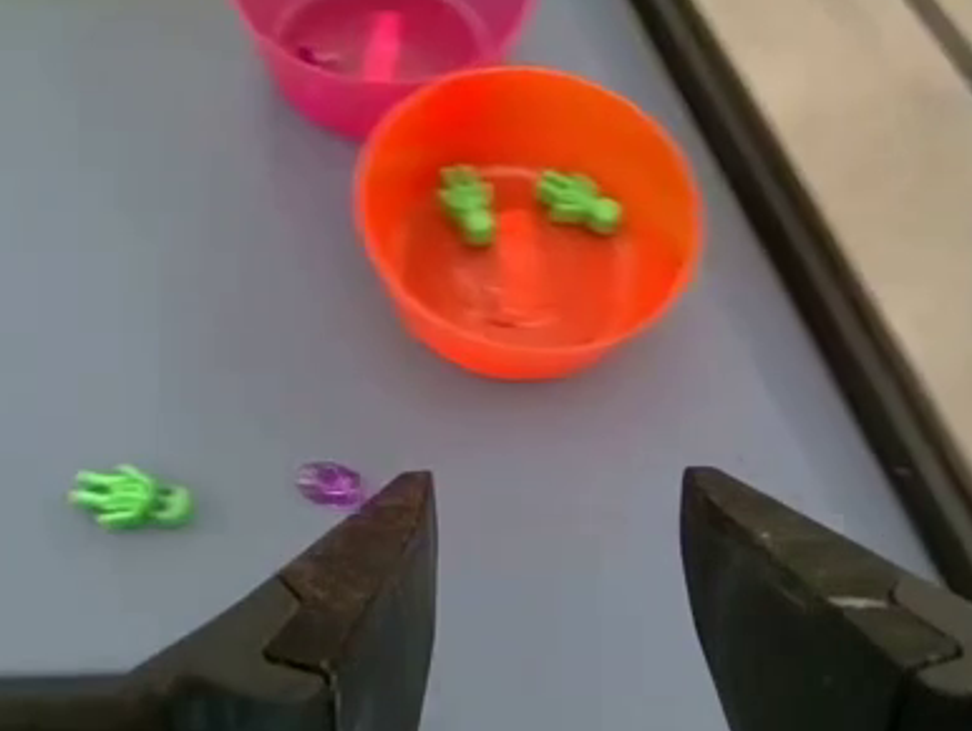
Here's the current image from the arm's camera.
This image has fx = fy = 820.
Prompt: Which direction, left or right, would the purple trinket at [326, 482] travel in this view if relocated farther from the gripper on the same side?
Response: left

Prompt: Which way should the purple trinket slide to reach the farther side edge of the photo, left or right?
Response: right

